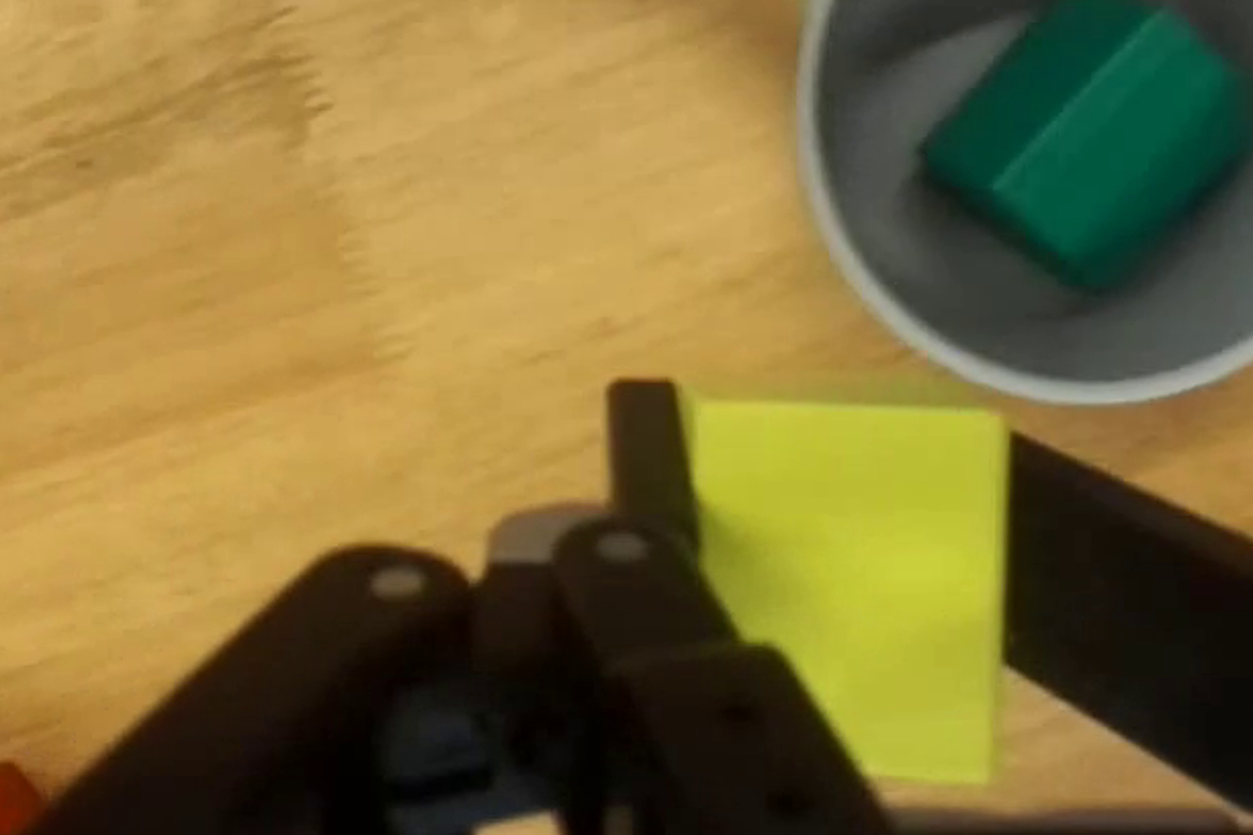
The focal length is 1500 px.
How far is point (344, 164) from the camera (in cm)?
28.3
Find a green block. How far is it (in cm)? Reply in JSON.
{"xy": [1090, 138], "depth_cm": 23.8}
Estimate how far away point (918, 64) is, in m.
0.271
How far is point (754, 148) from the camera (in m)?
0.277
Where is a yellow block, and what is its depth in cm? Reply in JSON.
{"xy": [852, 580], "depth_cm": 15.0}
